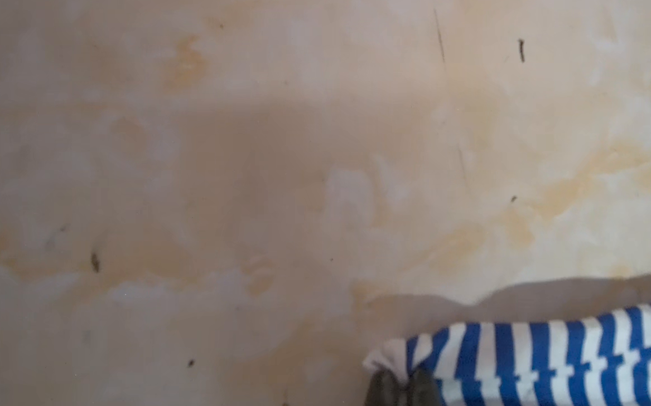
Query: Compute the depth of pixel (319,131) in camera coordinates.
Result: Roughly 4.0 inches from the viewpoint.
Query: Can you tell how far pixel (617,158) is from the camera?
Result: That's 3.8 inches.
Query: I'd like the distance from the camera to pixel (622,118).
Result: Around 3.8 inches.
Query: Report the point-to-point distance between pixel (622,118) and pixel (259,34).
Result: The distance is about 4.2 inches.
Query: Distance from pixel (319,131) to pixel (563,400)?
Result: Around 3.8 inches.
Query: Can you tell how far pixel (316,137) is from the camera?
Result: 4.0 inches from the camera.
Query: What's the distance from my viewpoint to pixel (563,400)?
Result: I'd say 3.7 inches.
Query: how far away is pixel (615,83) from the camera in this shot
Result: It's about 3.8 inches away.
